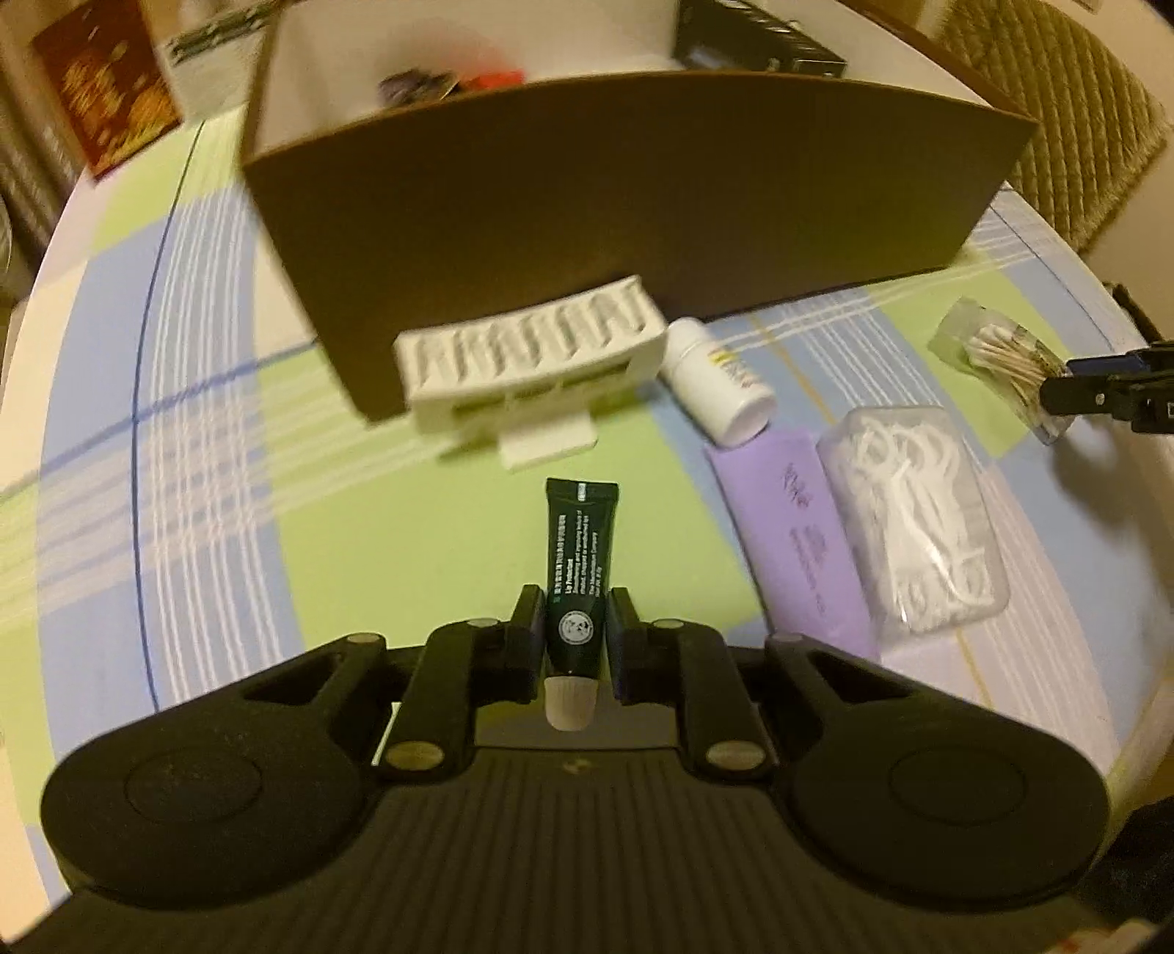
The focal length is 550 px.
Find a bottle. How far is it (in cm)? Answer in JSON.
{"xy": [723, 395], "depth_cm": 18.0}
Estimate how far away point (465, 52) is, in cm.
27.5
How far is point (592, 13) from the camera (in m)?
0.273
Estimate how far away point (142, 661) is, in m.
0.150
